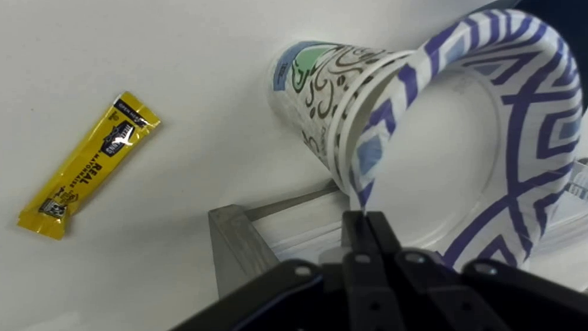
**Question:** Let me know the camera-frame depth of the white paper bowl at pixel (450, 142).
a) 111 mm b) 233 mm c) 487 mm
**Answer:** b

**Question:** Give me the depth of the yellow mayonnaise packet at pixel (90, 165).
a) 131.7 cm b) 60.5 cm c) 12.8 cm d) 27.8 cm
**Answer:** d

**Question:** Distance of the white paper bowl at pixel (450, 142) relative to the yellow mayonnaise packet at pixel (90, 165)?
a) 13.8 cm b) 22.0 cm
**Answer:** b

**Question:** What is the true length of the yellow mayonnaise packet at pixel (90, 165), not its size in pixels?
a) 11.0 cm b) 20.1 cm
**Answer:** a

